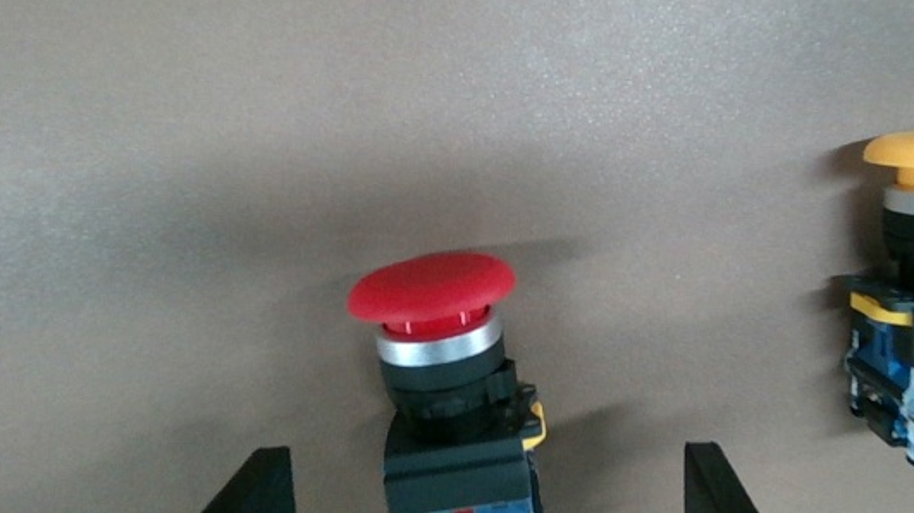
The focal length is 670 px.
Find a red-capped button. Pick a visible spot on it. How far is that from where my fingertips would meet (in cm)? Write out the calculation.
Where the fingertips would meet: at (488, 457), depth: about 16.4 cm
Red-capped button: at (431, 296), depth: about 14.5 cm
Ahead = object depth - fingertip depth = 14.5 - 16.4 = -1.9 cm
Right of the fingertips: about -1.1 cm
Down from the fingertips: about -4.2 cm
Total distance = sqrt(ahead^2 + right^2 + down^2) = sqrt((-1.9)^2 + (-1.1)^2 + (-4.2)^2) = 4.7 cm
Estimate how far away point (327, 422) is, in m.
0.175
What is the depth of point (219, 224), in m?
0.167
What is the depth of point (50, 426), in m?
0.170
